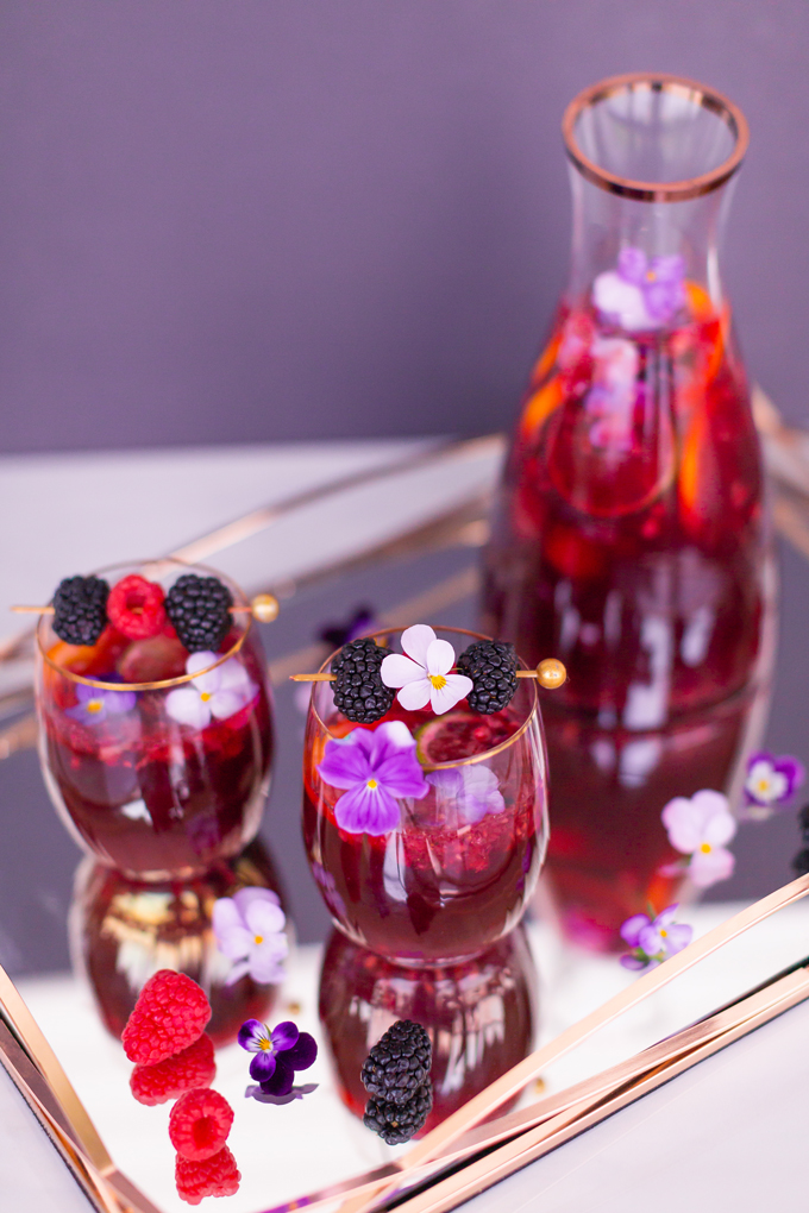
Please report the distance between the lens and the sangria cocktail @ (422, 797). 60.0cm
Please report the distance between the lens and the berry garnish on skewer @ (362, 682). 60.5cm
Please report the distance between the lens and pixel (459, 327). 92.6cm
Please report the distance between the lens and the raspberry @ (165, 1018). 65.7cm
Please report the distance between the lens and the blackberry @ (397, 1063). 62.8cm
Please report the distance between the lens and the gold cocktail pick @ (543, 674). 62.7cm
